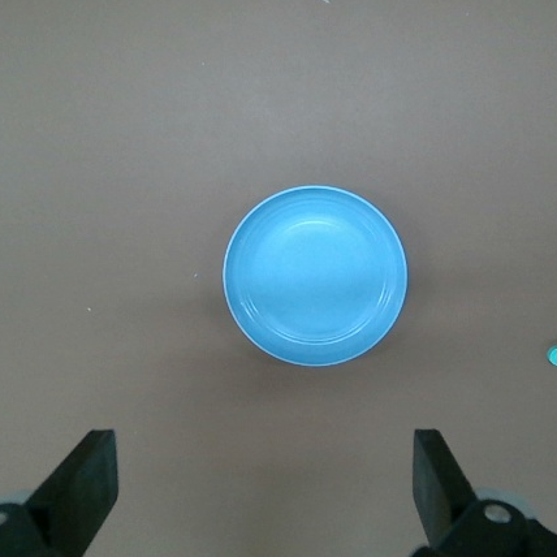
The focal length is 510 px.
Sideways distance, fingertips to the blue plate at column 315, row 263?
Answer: Right by 29 mm.
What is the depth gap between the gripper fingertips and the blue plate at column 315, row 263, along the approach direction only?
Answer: 396 mm.
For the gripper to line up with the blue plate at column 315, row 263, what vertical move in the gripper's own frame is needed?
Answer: Up by 13 mm.
